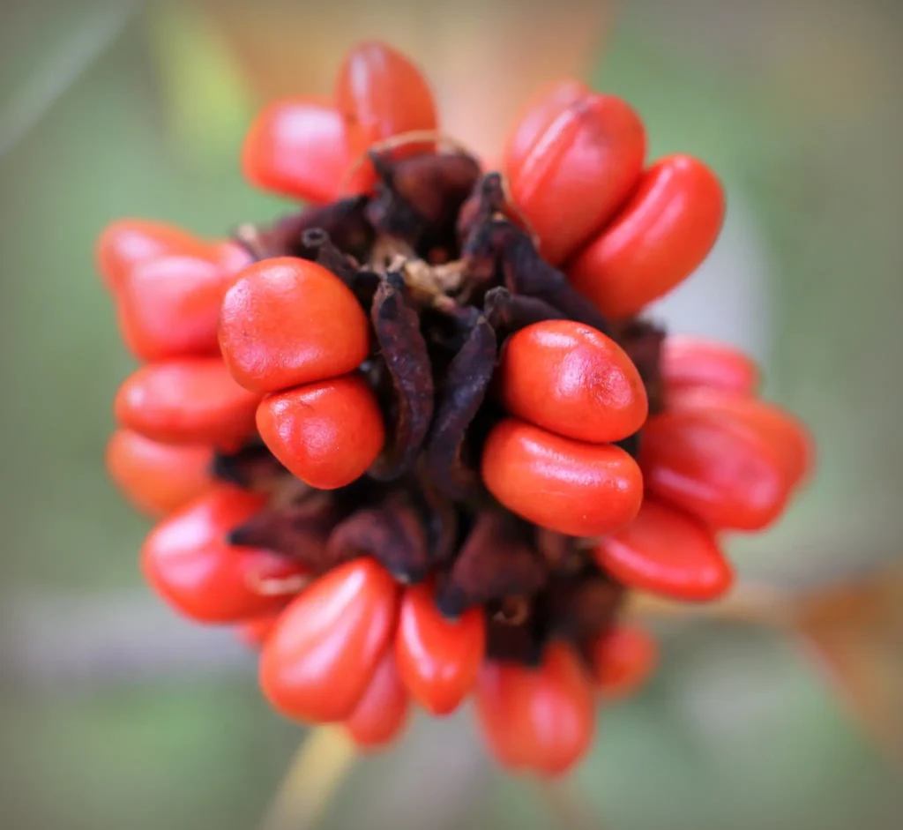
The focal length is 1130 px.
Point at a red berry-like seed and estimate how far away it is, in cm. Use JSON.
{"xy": [331, 642], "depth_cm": 6.4}
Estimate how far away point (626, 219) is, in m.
0.064
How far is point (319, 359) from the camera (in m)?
0.057
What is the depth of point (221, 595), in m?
0.071
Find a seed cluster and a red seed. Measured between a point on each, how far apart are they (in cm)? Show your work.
Seed cluster: at (440, 412), depth ≈ 6.2 cm
Red seed: at (652, 238), depth ≈ 6.3 cm
Difference in the image plane ≈ 1.5 cm
Depth difference = 6.3 - 6.2 = 0.1 cm
Distance = √(difference in the image plane² + depth difference²) = √(1.5² + 0.1²) = 1.5 cm
